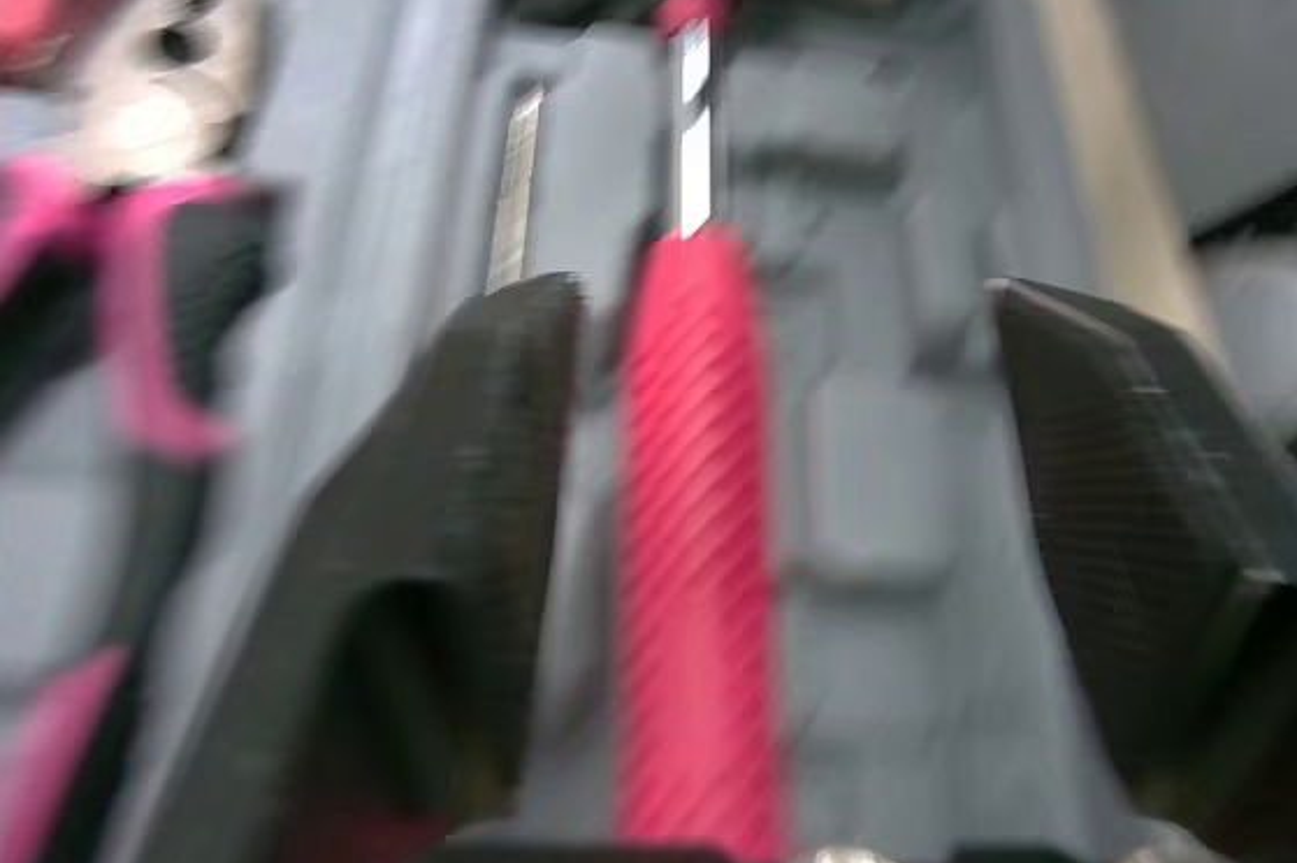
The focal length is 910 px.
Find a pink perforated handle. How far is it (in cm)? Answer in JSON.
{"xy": [704, 764], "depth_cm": 10.9}
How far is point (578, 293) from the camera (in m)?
0.107
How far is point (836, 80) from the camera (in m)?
0.190
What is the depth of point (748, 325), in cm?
14.1
